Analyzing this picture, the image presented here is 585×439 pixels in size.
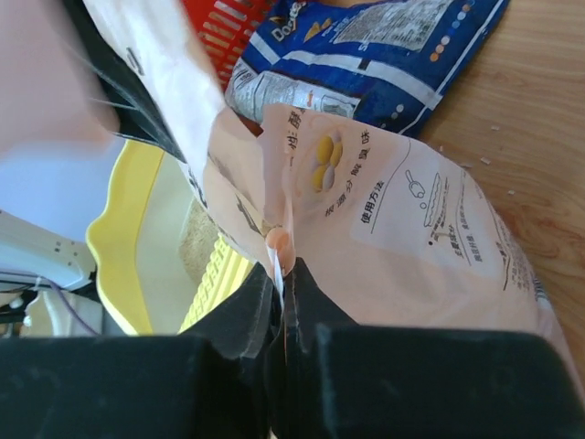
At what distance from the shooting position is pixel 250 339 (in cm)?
7.2

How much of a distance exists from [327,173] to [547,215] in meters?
0.160

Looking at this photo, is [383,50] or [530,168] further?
[383,50]

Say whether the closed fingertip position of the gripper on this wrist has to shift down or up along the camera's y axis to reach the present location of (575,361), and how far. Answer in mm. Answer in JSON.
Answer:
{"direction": "down", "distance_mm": 56}

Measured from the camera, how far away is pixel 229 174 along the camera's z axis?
129 mm

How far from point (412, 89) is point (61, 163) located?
31.11 inches

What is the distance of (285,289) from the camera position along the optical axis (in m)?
0.106

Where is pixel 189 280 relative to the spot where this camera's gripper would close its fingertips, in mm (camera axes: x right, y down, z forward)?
(-150, 78, 461)

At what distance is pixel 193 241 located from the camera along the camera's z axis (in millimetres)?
627

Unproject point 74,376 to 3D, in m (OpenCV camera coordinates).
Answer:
(-0.018, 0.013, 0.031)

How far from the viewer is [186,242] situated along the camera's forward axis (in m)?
0.647

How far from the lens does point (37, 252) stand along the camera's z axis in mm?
516

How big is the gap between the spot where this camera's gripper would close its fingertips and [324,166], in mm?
43

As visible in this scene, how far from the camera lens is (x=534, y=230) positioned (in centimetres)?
23.3

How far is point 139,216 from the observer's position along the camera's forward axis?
0.616 metres

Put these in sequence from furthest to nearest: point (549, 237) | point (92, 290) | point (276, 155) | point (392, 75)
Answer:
1. point (92, 290)
2. point (392, 75)
3. point (549, 237)
4. point (276, 155)

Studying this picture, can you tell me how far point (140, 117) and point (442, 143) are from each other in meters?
0.213

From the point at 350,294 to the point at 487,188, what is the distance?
0.168 meters

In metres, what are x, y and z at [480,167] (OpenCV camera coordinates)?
(0.127, -0.035, 0.268)

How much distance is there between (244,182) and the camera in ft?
0.422

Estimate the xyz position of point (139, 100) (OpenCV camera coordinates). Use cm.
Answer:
(-7.5, -5.9, 19.0)

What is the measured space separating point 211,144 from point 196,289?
492mm

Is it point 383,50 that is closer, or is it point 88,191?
point 383,50

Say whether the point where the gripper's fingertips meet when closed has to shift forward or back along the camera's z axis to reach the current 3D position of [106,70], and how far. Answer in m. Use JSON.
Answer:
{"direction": "forward", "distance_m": 0.043}

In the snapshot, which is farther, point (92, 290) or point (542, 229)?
point (92, 290)

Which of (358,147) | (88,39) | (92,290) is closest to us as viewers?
(358,147)

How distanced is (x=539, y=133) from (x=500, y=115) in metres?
0.031
